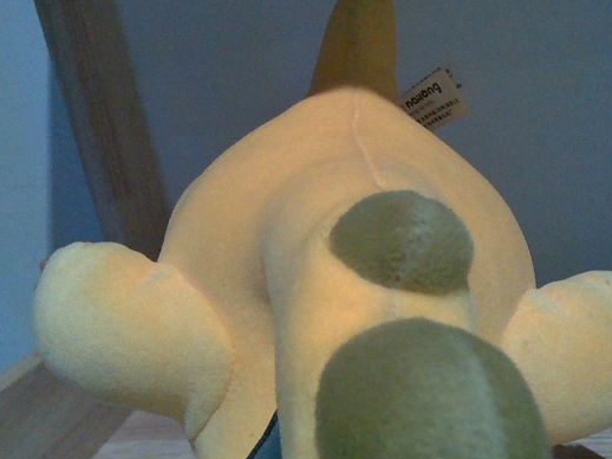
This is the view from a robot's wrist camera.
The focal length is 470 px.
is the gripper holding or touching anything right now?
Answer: no gripper fingers are visible, so i can't tell if it's holding or touching anything.
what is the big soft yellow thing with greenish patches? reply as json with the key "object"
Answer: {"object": "plush toy"}
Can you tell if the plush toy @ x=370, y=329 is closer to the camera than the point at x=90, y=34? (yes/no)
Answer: Yes.
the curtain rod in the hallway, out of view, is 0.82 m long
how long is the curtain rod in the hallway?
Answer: 0.82 m
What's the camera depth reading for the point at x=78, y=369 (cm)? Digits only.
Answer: 11.8
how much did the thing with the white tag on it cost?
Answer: i can't tell what it cost from the photo.
